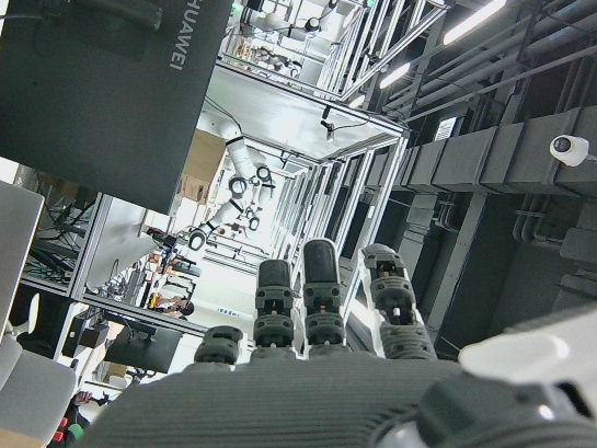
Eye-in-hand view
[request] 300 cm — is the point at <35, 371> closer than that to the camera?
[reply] yep
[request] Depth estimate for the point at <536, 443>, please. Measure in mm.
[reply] I'd say 83 mm.
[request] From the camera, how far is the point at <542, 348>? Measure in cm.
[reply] Close to 10.9 cm.
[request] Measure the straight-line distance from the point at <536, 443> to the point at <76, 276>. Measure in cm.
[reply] approx 227.1 cm
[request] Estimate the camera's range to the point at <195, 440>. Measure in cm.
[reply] 10.0 cm.
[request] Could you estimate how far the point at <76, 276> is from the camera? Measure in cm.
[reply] That's 212.4 cm.
